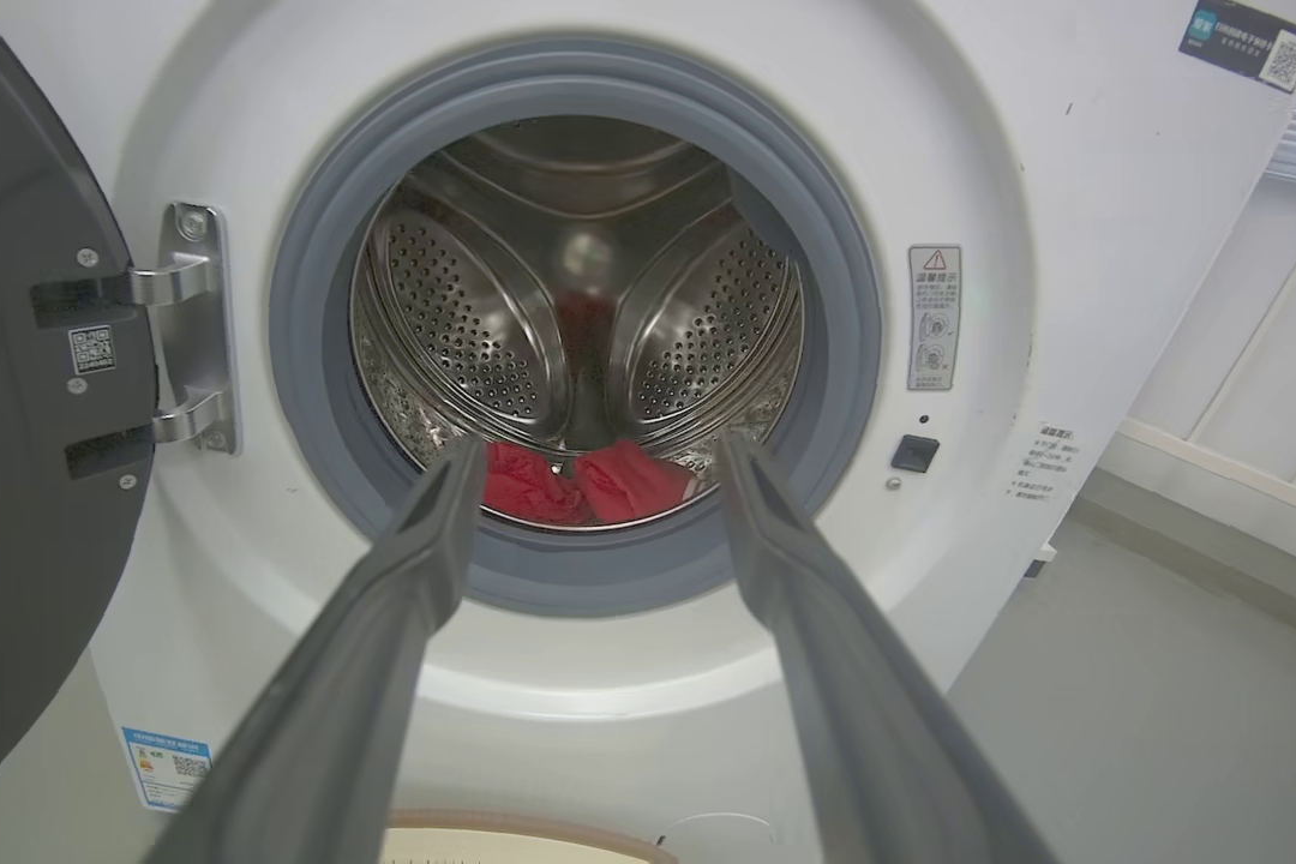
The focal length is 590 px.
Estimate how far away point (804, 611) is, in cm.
7.1
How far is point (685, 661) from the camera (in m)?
0.44
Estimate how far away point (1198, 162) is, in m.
0.27
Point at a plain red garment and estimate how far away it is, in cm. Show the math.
Position in the image: (634, 484)
Endpoints: (584, 497), (674, 463)
Apparent size = sqrt((674 - 584)**2 + (497 - 463)**2) = 96 px
Actual size ~ 9.6 cm
Depth = focal length * actual size / apparent size = 590 * 9.6 / 96 = 59.0 cm
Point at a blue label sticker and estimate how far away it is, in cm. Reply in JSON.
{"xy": [169, 760], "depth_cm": 46.2}
